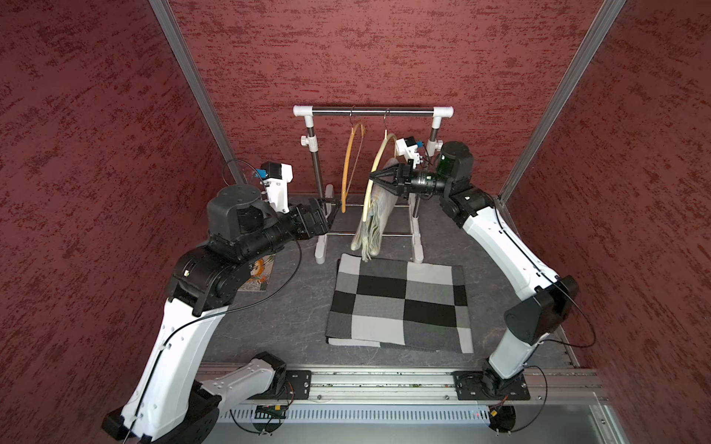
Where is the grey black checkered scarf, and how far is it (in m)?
(421, 305), 0.898 m
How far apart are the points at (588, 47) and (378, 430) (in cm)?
121.8
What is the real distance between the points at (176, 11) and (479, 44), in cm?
85.8
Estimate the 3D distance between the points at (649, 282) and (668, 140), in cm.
32.9
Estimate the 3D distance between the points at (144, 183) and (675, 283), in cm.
126.2
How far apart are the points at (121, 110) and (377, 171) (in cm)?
60.9
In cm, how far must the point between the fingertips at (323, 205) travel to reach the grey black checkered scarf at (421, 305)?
54.1
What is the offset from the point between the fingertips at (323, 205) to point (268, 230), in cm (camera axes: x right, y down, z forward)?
-7.0, 4.8, -12.4
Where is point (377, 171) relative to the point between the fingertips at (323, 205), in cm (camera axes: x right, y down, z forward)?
11.8, -8.8, 9.5
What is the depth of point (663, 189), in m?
0.604
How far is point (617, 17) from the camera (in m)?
0.718
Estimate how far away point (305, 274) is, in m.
0.984
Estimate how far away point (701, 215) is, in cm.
53.7
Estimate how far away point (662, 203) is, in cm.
60.9
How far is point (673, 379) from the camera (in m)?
0.585
